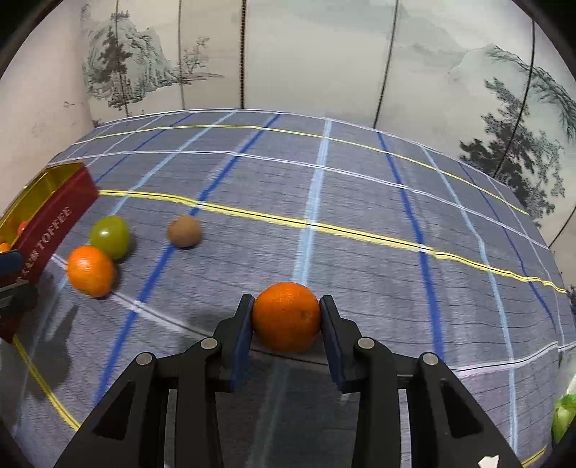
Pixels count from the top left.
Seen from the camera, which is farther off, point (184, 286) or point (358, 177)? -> point (358, 177)
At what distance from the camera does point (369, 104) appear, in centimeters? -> 61.3 cm
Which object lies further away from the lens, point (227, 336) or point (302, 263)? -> point (302, 263)
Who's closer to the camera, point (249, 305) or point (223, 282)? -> point (249, 305)
